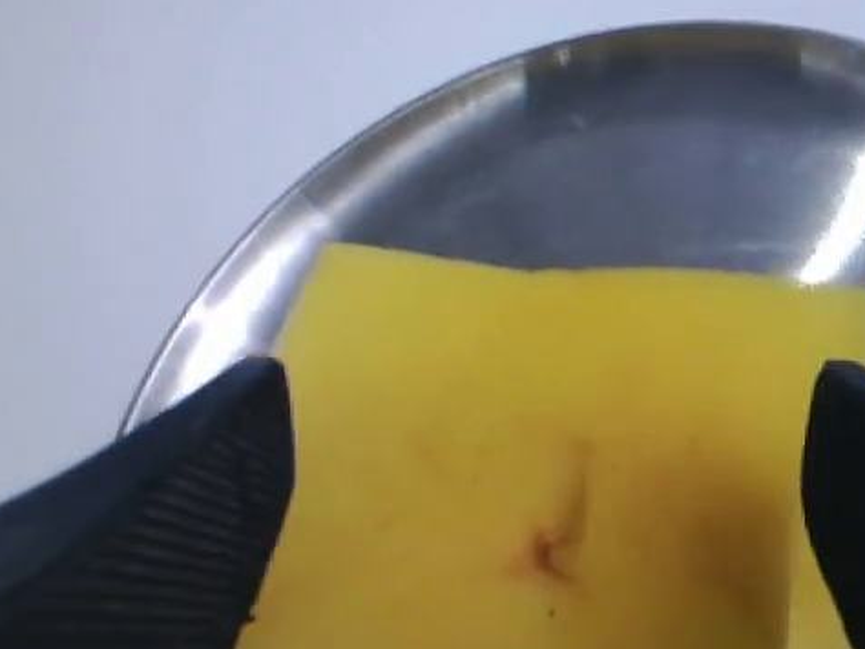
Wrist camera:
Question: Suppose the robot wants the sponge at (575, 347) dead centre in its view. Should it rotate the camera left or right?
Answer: right

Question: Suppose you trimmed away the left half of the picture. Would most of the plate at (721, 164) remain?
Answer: yes

